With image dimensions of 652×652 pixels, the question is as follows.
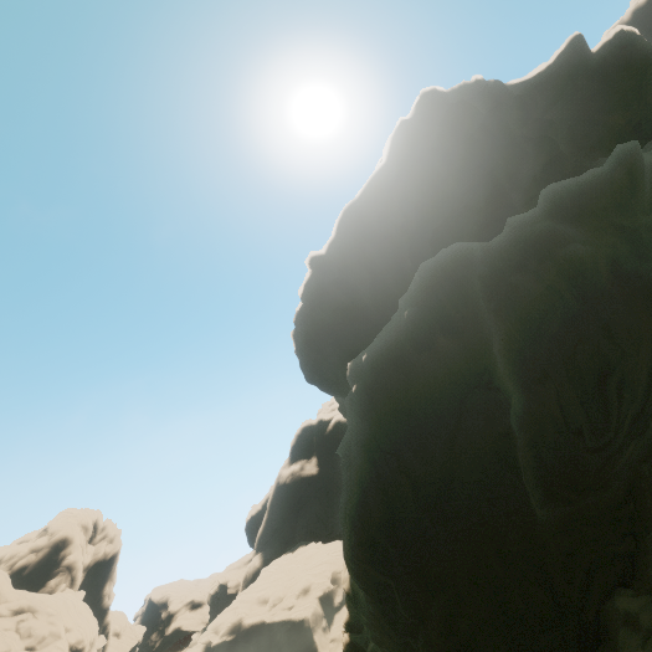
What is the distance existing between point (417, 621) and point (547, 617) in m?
4.75

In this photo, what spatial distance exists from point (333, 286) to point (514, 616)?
33.3 metres

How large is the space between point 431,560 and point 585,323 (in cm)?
1064

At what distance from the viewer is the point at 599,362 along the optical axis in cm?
1270

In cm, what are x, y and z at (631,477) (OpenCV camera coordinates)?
(1107, 541, 1406)

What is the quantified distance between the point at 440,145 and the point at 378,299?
1550 cm

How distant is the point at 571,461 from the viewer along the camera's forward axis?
13301 millimetres

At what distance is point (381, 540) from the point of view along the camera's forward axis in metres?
16.3

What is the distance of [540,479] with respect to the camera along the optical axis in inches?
546

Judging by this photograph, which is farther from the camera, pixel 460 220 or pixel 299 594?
pixel 299 594

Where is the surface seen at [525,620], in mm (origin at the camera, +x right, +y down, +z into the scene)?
(7413, 10728, 14938)

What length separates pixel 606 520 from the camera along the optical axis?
47.2 feet

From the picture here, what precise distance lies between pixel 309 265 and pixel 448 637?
35811 mm

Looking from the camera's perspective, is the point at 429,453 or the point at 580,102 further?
the point at 580,102

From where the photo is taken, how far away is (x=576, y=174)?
103 ft

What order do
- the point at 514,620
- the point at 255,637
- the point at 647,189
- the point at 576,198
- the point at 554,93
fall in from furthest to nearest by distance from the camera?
1. the point at 255,637
2. the point at 554,93
3. the point at 647,189
4. the point at 576,198
5. the point at 514,620

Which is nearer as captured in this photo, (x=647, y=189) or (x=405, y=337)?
(x=405, y=337)

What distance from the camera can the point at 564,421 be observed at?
43.5 feet

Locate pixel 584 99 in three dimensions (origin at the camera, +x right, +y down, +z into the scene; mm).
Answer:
(25418, -22237, 35928)

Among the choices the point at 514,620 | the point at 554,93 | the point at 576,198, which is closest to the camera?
the point at 514,620

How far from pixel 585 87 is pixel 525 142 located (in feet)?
32.1

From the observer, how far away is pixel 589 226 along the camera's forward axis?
54.0ft

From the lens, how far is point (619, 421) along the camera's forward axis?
41.7 ft
